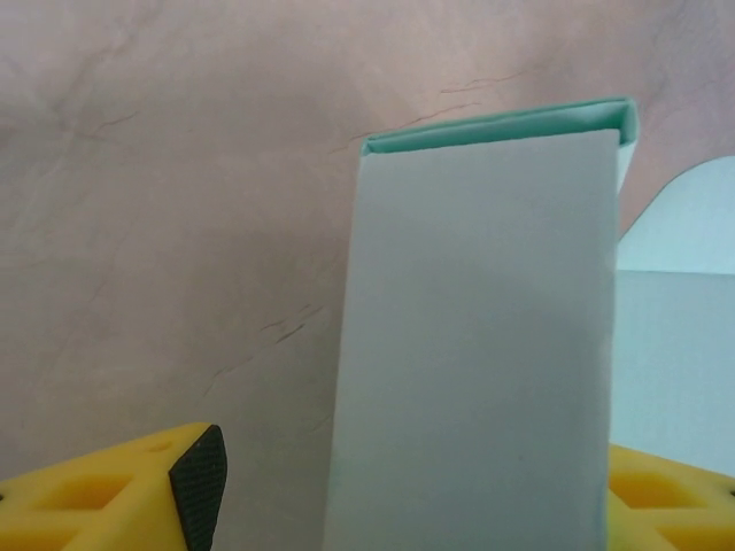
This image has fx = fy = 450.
> At what distance from the camera does the surface at (696,60) appear?
(1) 11.9 in
(2) 5.8 in
1
> Does the surface at (394,397) fall at a range of less than 4.5 in from the camera?
(1) No
(2) Yes
2
> Guess how far the surface at (372,440) is from the lens.
(1) 1.1 in
(2) 0.7 in
(3) 2.5 in
(4) 1.7 in
3
